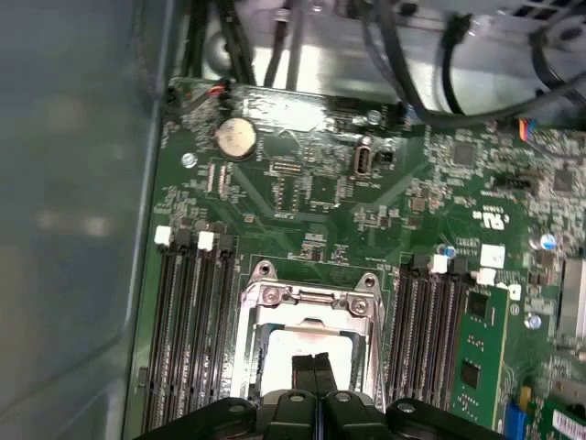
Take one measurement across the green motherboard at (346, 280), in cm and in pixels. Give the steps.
Actual size ~ 22.5 cm
Edge pixels: (146, 257), (560, 306)
Size in the image = sqrt((560 - 146)**2 + (306 - 257)**2) = 417 px
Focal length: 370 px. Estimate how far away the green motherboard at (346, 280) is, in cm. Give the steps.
Distance from the camera = focal length * actual size / size in the image = 370 * 22.5 / 417 = 20.0 cm
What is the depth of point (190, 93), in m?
0.192
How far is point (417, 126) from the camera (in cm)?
19.7
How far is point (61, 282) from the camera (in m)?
0.121
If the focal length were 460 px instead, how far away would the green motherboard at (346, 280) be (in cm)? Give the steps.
Distance from the camera = focal length * actual size / size in the image = 460 * 22.5 / 417 = 24.8 cm
